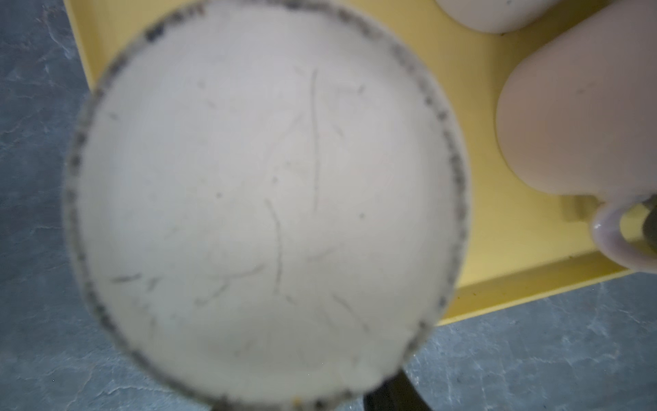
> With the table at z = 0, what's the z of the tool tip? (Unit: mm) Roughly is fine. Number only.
44
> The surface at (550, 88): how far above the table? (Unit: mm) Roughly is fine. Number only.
33
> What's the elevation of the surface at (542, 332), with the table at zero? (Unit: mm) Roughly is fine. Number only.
0
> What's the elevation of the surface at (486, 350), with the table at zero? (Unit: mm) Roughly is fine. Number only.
0
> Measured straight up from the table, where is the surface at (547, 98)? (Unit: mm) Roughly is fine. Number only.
32
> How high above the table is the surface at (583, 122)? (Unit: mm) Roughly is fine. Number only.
44
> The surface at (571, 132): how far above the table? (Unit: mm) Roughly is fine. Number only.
39
